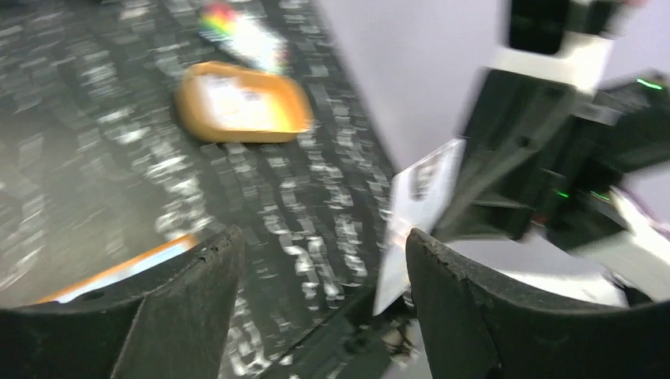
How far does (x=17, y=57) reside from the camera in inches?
13.13

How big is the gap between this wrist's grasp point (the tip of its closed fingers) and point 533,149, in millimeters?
144

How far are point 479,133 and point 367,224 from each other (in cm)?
41.2

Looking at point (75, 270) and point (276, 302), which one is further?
point (276, 302)

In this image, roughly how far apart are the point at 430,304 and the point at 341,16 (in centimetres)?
84.2

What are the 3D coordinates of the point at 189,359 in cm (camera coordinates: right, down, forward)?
(-3.8, 4.5, 9.2)

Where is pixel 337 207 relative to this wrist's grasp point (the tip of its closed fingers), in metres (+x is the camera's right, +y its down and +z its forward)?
(0.017, 0.007, 0.431)

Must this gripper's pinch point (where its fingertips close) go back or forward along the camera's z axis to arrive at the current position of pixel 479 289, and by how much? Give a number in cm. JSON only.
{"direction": "back", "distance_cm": 6.9}

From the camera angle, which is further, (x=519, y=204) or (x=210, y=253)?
(x=519, y=204)

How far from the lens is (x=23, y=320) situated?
44 mm

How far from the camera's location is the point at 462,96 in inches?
27.91

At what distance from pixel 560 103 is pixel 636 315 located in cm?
20.6

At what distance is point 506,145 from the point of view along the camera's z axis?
0.678 feet

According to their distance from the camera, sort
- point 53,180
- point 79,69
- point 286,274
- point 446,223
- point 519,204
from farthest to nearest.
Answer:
point 286,274
point 79,69
point 53,180
point 519,204
point 446,223

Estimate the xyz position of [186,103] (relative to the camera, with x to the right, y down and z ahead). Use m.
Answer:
(-0.181, -0.114, 0.434)

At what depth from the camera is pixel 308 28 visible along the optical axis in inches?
27.73

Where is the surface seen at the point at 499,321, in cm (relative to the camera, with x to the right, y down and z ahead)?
(3.5, 2.6, 6.9)

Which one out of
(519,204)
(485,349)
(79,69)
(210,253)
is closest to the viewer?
(485,349)

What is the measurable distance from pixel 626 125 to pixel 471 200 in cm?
14.6

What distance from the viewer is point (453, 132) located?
73.7 cm

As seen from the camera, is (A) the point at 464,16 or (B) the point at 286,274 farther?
(A) the point at 464,16

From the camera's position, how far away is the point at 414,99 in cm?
77.6

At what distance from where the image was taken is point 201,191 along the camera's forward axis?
0.42 meters

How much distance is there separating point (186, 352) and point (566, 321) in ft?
0.29

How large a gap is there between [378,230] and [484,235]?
426mm

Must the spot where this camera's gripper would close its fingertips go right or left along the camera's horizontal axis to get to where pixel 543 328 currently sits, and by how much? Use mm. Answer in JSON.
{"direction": "right", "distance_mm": 37}

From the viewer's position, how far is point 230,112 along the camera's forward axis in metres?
0.46
